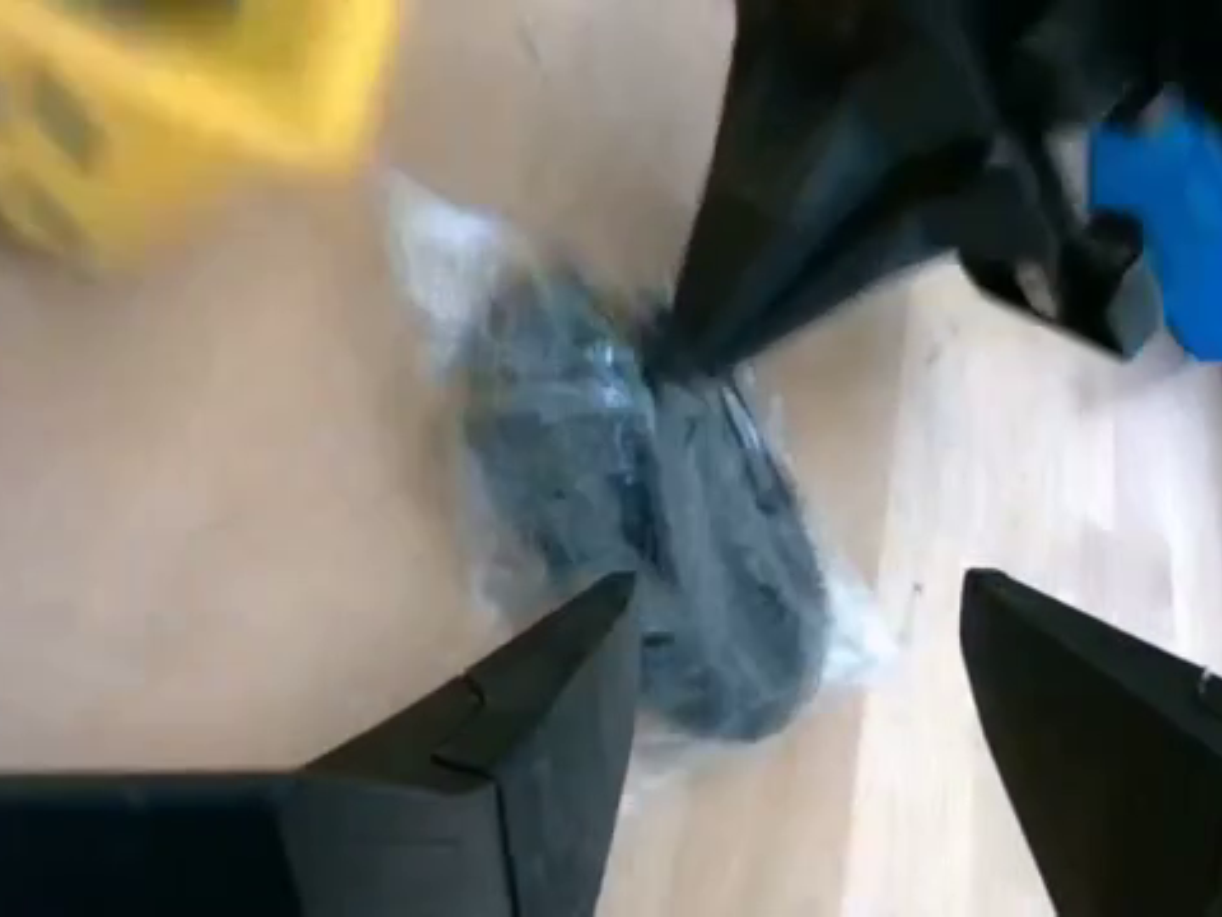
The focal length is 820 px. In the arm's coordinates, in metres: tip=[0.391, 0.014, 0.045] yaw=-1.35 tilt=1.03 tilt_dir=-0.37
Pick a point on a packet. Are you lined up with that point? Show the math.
Packet: at (640, 523)
Where the gripper would land if lowered straight down: (586, 657)
Offset right in the picture ≈ 0.005 m
Offset up in the picture ≈ 0.024 m
Picture right, in the arm's axes = (cos(yaw), sin(yaw)) = (cos(-1.35), sin(-1.35)) = (0.219, -0.976)
Picture up, in the arm's axes = (-sin(yaw), cos(yaw)) = (0.976, 0.219)
Move = offset right * picture right + offset up * picture up = 0.005 * (0.219, -0.976) + 0.024 * (0.976, 0.219) = (0.025, 0.000) m
Goal = tip + move = (0.391, 0.014) + (0.025, 0.000) = (0.416, 0.014) m
Distance to move = sqrt(0.025^2 + 0.000^2) = 0.025 m
Lined up (within 0.02 m)? 0.025 >= 0.02, so no
